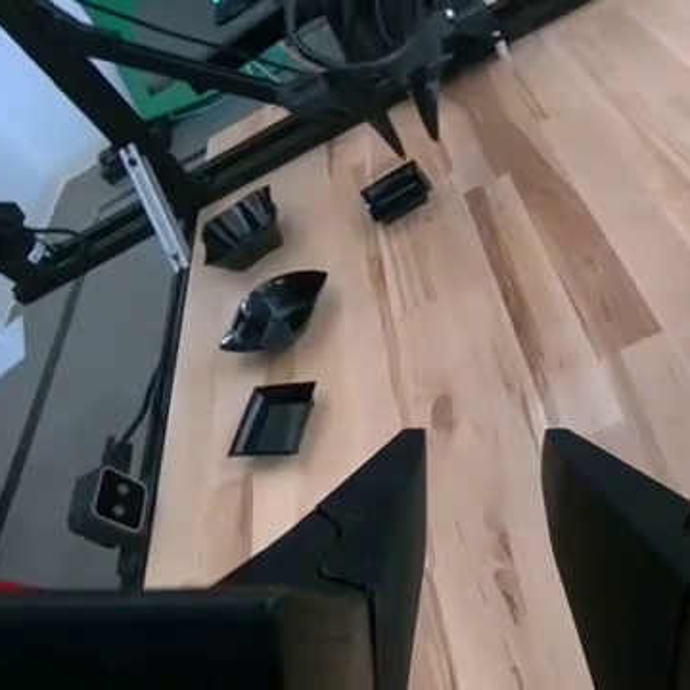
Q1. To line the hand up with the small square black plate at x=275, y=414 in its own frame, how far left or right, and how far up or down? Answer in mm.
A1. left 136; down 166

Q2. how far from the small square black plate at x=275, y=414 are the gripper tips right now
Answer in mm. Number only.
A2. 400

